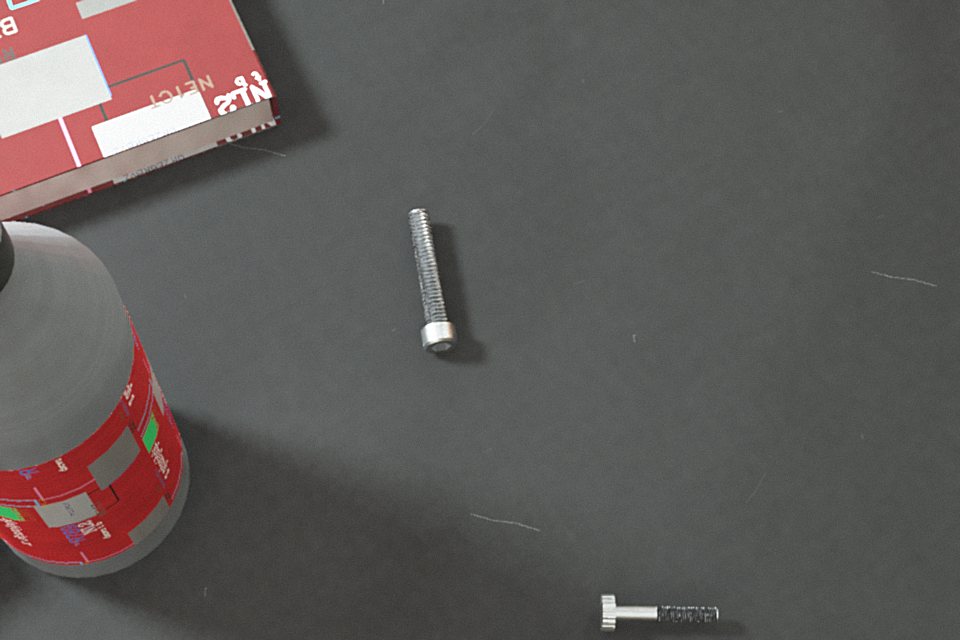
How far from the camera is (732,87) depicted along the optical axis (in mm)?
622

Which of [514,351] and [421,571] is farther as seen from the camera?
[514,351]

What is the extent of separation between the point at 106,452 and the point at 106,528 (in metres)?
0.050

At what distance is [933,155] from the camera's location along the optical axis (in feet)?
2.001

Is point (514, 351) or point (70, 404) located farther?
point (514, 351)

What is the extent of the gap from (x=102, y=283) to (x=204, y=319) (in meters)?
0.138

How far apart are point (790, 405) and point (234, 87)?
0.772 feet

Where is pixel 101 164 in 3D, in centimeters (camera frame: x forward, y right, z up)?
(58.7, -14.0, 5.7)

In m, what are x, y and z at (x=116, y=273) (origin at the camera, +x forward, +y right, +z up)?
(0.583, -0.133, 0.017)

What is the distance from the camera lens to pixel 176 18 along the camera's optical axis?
0.607 m

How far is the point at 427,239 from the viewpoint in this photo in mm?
581

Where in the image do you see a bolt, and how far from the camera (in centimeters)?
(650, 613), 52.4 centimeters

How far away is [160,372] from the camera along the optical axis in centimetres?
56.7

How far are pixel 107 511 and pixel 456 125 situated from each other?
0.210 metres

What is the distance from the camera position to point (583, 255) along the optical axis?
1.933 ft

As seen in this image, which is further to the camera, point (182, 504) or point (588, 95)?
point (588, 95)

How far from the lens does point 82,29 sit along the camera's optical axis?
1.982 feet

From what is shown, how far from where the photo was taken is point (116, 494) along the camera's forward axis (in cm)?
48.4
